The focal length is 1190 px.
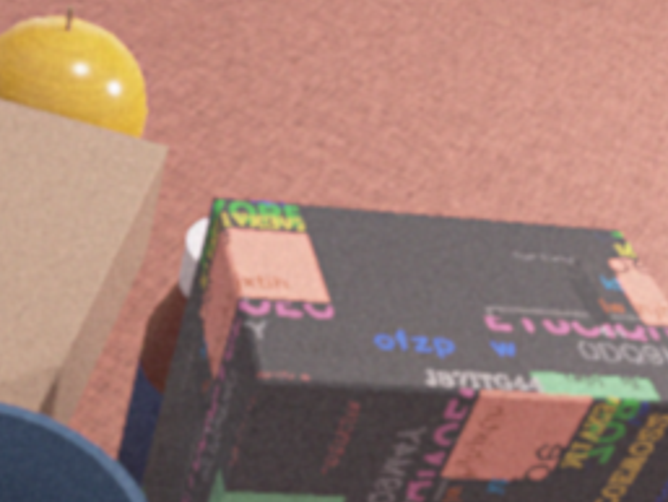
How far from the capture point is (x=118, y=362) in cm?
43.8

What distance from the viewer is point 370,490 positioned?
0.237 metres

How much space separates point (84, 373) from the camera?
40.8cm

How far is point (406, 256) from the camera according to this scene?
0.257 meters

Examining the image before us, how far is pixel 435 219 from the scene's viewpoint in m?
0.272

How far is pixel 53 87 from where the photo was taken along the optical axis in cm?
47.0
